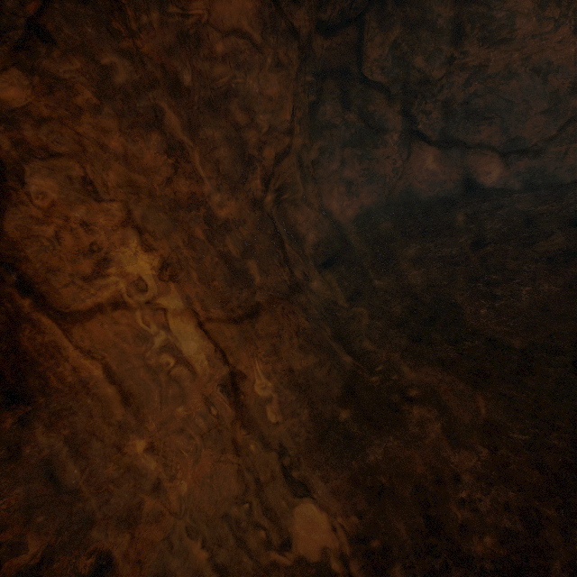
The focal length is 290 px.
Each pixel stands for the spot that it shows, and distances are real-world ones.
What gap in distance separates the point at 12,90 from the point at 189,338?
1975 millimetres

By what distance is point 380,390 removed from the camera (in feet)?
8.58

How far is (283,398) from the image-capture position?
2516 mm

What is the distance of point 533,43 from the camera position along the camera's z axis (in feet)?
14.5

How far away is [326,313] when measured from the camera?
13.0 ft

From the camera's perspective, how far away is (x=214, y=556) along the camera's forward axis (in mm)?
2131

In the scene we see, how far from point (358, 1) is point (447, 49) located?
5.31ft

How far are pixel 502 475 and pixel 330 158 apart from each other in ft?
19.5

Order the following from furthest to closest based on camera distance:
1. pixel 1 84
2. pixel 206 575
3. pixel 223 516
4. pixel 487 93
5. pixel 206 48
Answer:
pixel 487 93, pixel 206 48, pixel 223 516, pixel 206 575, pixel 1 84

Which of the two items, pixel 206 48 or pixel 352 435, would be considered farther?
pixel 206 48

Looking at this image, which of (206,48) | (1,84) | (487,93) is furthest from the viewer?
(487,93)

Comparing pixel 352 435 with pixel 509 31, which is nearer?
pixel 352 435

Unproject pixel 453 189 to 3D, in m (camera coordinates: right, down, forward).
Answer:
(3.33, -2.00, 5.85)

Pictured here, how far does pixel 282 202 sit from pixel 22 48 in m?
3.45

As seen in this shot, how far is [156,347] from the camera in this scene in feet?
7.58

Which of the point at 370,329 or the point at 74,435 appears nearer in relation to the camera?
the point at 74,435

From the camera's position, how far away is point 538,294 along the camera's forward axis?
9.61ft

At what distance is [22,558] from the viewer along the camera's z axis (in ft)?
5.33

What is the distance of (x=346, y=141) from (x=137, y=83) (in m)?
4.76

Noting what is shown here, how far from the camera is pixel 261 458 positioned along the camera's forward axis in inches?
97.7

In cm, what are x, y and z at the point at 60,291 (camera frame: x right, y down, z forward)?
(-151, 2, 191)

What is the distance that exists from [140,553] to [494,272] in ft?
13.7

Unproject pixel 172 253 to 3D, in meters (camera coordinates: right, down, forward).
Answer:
(-1.04, -0.31, 2.60)
